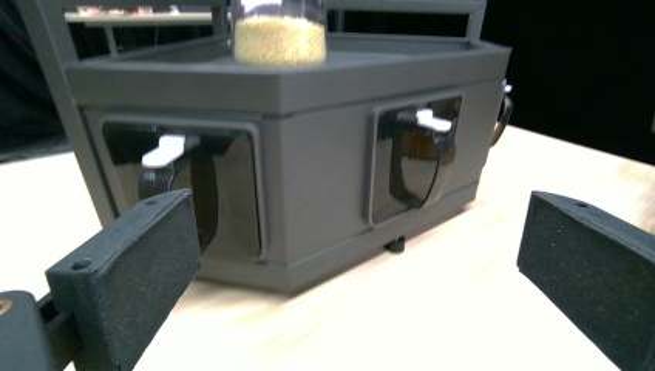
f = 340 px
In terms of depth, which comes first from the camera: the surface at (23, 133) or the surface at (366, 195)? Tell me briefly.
The surface at (366, 195) is nearer.
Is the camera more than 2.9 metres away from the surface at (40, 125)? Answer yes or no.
No.
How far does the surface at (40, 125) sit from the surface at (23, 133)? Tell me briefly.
Straight line: 0.09 metres.
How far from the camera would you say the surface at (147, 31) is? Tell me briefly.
I'd estimate 1.74 metres.
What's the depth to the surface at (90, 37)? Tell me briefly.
It's about 1.69 metres away.
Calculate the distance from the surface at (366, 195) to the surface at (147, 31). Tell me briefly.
approx 1.97 metres
